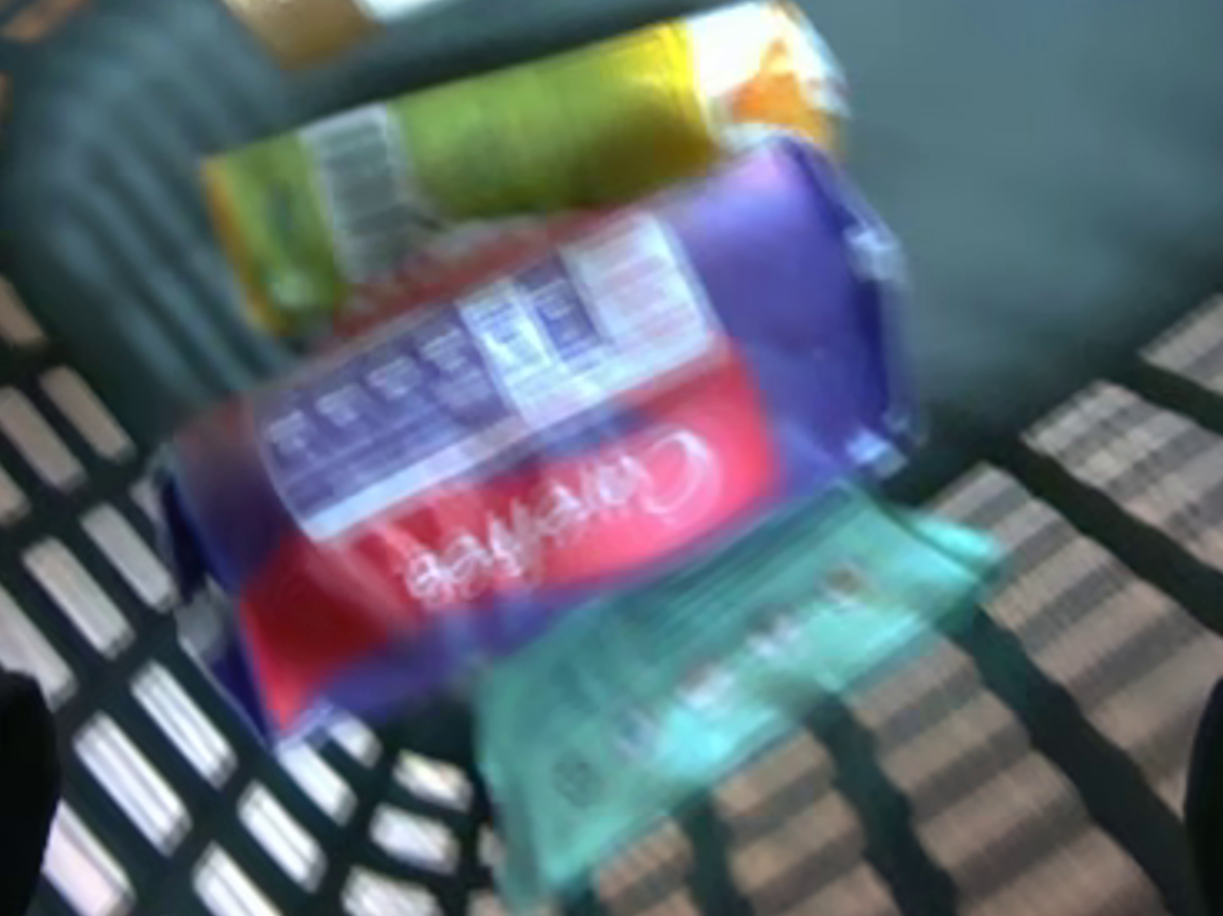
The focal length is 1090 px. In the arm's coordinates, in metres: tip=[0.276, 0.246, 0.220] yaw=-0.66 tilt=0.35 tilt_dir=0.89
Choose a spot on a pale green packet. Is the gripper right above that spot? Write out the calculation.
Pale green packet: pixel (671, 681)
Going straight down, the gripper lands at: (593, 520)
Gap right in the image ≈ 0.018 m
Gap up in the image ≈ -0.056 m
Image right, in the arm's axes = (cos(yaw), sin(yaw)) = (cos(-0.66), sin(-0.66)) = (0.790, -0.613)
Image up, in the arm's axes = (-sin(yaw), cos(yaw)) = (0.613, 0.790)
Move = gap right × image right + gap up × image up = 0.018 × (0.790, -0.613) + (-0.056) × (0.613, 0.790) = (-0.020, -0.055) m
Target = tip + move = (0.276, 0.246) + (-0.020, -0.055) = (0.256, 0.191) m
Length of the move = √((-0.020)² + (-0.055)²) = 0.059 m
Lined up (within 0.02 m)? 0.059 ≥ 0.02, so no
